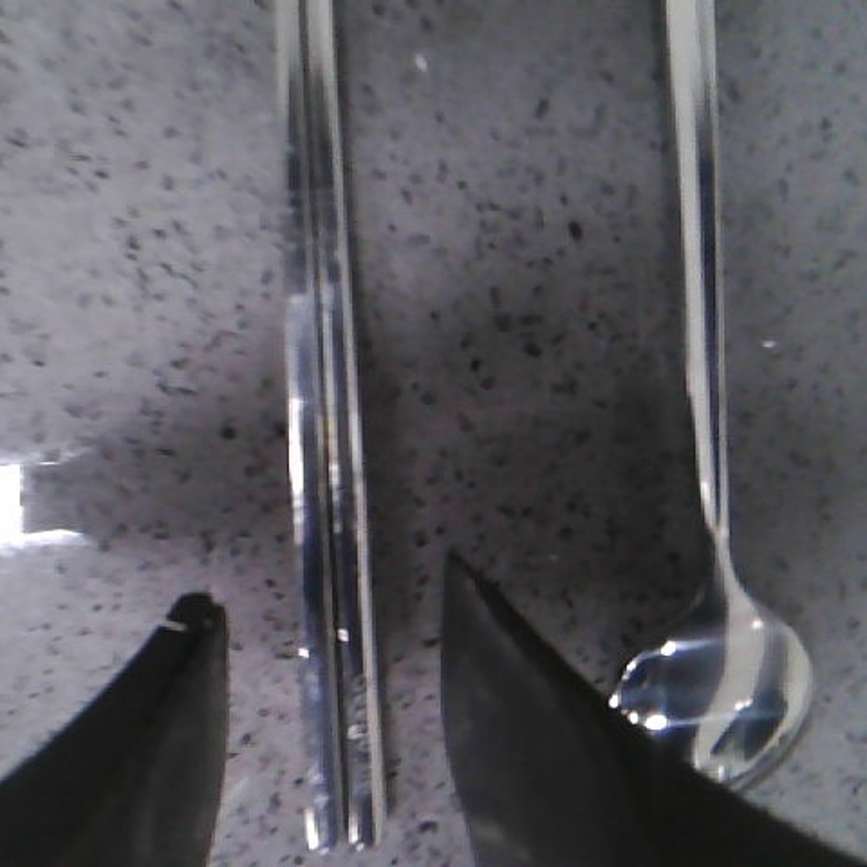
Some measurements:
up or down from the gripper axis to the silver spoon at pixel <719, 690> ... down
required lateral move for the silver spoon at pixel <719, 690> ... right
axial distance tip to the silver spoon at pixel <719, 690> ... 0.035 m
